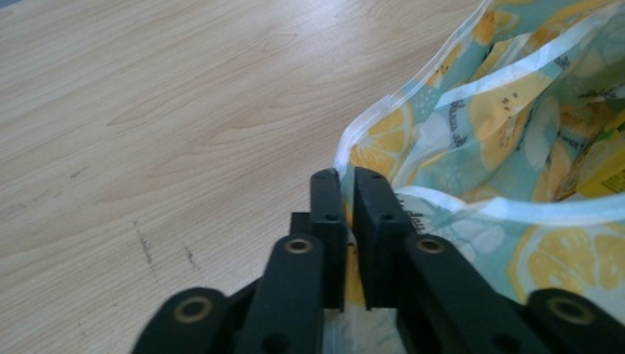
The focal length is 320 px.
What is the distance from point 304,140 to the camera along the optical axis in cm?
21.5

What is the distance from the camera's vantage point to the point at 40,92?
241mm

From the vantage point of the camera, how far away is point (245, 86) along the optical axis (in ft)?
0.779

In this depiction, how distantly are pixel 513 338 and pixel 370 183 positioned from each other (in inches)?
2.35

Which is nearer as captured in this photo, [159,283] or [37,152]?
[159,283]

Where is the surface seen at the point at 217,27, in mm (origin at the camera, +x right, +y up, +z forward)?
(-80, 126, 267)

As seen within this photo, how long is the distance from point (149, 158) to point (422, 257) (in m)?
0.199

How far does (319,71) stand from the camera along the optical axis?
24.2cm

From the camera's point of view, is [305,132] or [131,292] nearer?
[131,292]

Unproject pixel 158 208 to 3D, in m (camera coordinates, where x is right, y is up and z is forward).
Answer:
(-0.095, -0.019, 0.196)

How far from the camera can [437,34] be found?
25.5cm

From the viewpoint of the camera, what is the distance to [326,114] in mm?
224

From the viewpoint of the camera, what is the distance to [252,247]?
0.604 feet

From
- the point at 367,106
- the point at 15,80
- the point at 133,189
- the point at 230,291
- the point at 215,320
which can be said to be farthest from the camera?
the point at 15,80

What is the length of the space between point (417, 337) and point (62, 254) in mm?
208

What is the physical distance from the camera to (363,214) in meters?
0.089

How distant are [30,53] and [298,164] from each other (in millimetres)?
246
